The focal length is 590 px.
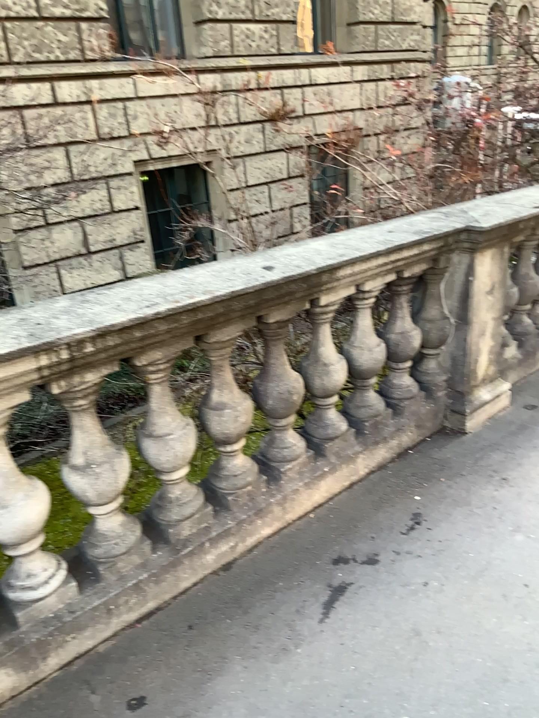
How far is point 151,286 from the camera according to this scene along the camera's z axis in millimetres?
1773

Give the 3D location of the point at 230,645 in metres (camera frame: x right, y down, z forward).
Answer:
(-0.12, 0.91, 1.84)

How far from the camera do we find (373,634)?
1.86 meters

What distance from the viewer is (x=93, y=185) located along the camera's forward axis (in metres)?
2.17

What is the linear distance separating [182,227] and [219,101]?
39.3 inches

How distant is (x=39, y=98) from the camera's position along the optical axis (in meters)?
2.03

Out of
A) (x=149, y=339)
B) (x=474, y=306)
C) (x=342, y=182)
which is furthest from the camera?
(x=342, y=182)

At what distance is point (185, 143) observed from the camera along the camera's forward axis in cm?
257

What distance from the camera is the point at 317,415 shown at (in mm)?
2531

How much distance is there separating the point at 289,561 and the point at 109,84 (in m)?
1.90

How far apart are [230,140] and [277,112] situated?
1.07ft

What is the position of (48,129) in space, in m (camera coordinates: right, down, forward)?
(-0.75, -0.76, 2.02)

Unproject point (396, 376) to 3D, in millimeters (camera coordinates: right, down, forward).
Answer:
(603, 117, 2805)

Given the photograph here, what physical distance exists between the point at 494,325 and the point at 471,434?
21.8 inches

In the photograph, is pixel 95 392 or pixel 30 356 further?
pixel 95 392

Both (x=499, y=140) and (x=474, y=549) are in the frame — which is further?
(x=499, y=140)

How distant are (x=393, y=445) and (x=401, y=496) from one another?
11.3 inches

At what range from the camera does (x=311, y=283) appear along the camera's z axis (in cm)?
208

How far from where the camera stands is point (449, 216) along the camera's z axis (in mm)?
2652

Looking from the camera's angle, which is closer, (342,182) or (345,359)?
(345,359)

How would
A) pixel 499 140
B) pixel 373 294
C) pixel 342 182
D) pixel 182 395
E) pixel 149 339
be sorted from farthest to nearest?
pixel 499 140, pixel 342 182, pixel 373 294, pixel 182 395, pixel 149 339

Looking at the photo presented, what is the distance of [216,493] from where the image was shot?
214cm

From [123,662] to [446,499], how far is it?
55.1 inches
